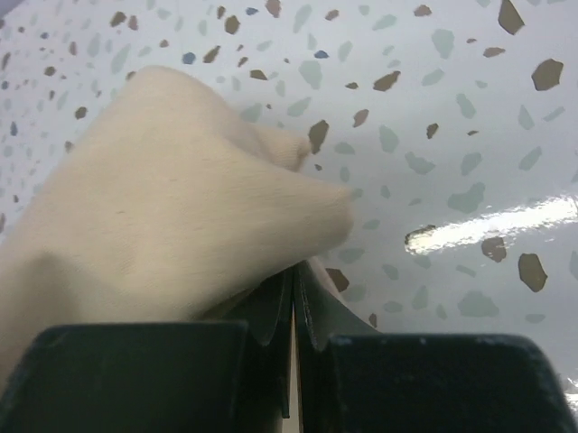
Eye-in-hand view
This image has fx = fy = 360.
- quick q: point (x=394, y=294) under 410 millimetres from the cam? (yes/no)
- yes
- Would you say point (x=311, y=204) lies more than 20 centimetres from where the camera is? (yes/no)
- no
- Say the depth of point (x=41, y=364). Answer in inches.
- 1.2 inches
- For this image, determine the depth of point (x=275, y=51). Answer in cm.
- 28.1 centimetres
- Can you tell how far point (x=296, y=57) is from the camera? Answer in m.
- 0.272 metres
